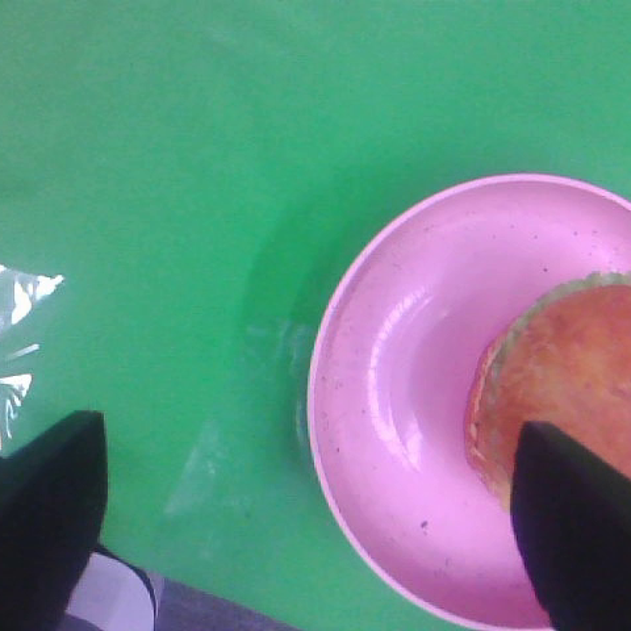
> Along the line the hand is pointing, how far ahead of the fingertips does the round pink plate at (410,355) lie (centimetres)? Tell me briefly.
Something like 18.4 centimeters.
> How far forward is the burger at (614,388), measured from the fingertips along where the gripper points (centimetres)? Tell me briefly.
10.1 centimeters forward.
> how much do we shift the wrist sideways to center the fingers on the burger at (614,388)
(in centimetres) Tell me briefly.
Close to 10.6 centimeters right.
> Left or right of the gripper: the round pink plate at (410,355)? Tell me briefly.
Right, I think.
